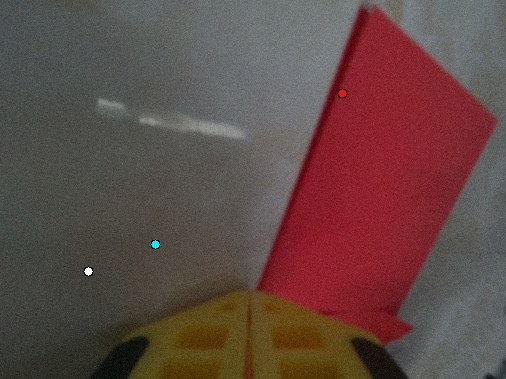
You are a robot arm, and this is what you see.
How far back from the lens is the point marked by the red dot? about 89 mm
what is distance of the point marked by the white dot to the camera about 64 mm
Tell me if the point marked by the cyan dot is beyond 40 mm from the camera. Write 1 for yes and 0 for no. 1
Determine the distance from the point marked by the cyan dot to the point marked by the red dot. about 65 mm
